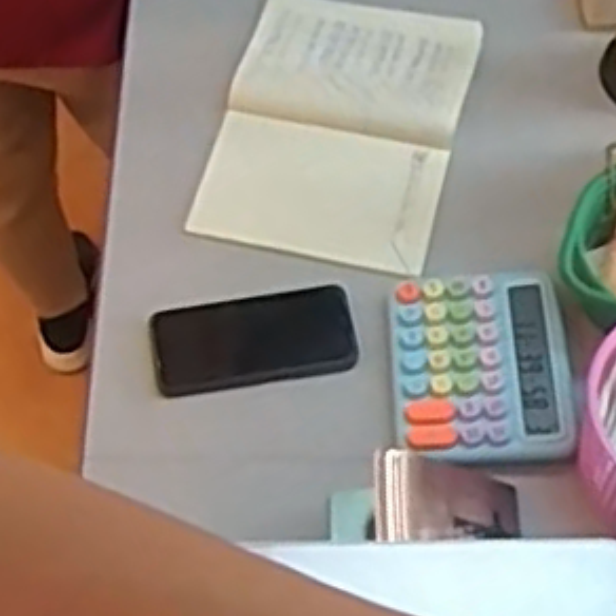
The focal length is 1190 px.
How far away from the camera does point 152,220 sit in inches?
40.81

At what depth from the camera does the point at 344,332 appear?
0.968 meters

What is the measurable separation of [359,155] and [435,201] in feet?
0.262

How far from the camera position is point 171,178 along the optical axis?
41.47 inches

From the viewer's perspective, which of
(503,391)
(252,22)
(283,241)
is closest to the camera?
(503,391)

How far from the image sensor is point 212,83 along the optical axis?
1097mm

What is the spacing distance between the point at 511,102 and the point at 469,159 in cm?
7.1

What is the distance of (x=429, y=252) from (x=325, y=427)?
19.6 cm

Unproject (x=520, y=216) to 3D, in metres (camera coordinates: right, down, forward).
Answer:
(0.182, -0.079, 1.041)

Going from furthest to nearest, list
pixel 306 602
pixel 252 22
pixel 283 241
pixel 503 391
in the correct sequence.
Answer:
pixel 252 22
pixel 283 241
pixel 503 391
pixel 306 602

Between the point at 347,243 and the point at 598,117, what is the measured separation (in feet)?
0.861

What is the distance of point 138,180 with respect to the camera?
41.60 inches

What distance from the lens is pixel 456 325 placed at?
0.954 metres

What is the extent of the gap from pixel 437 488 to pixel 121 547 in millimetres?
564

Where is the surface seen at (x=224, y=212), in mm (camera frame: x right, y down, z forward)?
(-72, -83, 1035)

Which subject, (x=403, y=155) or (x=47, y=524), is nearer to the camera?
(x=47, y=524)

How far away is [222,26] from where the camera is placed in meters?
1.127

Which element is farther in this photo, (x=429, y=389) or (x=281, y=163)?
(x=281, y=163)

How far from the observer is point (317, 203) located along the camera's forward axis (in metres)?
1.040

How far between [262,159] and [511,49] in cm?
25.8

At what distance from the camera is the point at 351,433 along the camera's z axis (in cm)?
91.5

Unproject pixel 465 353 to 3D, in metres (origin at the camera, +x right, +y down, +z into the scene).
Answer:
(0.123, 0.036, 0.942)

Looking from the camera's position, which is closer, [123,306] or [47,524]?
[47,524]
